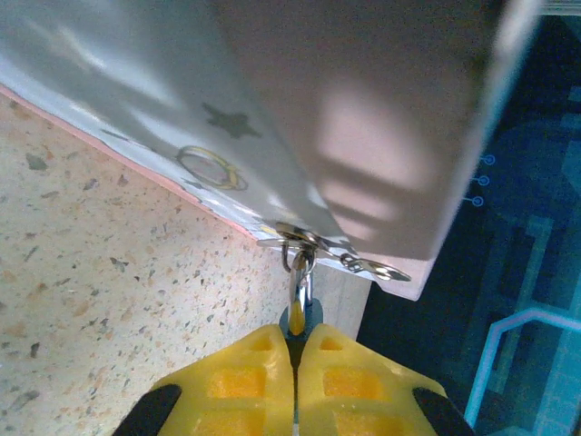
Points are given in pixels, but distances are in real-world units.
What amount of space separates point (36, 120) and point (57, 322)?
0.152 ft

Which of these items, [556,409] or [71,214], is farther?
[556,409]

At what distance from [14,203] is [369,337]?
0.670m

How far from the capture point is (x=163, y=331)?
0.120 m

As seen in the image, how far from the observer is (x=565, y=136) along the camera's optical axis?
1.870 ft

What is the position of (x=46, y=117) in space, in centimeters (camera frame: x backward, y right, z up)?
(-6.9, -4.8, 2.0)

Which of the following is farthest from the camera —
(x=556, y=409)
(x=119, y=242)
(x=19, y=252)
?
(x=556, y=409)

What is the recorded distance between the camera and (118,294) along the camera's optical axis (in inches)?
3.83

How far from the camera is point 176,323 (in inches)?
4.92

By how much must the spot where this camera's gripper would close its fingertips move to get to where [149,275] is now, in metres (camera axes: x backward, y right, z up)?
(-0.013, -0.044, 0.017)

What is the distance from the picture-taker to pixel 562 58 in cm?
57.7

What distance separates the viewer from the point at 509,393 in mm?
576

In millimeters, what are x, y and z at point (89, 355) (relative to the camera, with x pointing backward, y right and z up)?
(-93, -54, -37)

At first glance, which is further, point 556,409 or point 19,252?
point 556,409

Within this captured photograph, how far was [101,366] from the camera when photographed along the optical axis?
3.86 inches

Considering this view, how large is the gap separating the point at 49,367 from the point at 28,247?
0.105 feet

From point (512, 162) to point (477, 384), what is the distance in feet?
1.258

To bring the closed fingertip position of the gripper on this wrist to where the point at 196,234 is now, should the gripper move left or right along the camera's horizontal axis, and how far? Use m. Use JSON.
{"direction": "left", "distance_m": 0.034}

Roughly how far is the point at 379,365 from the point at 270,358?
2.2 cm

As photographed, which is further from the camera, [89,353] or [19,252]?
[89,353]

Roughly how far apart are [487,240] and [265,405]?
64.5cm

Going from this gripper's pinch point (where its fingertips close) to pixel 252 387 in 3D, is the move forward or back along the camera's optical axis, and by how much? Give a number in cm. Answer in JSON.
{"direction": "back", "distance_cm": 2.1}

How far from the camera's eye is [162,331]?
0.391 ft

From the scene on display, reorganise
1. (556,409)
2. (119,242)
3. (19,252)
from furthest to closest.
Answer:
(556,409) > (119,242) > (19,252)

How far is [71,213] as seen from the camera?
79mm

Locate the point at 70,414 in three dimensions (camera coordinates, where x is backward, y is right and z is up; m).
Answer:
(-0.093, -0.058, -0.052)

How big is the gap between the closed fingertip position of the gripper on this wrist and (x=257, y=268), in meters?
0.083
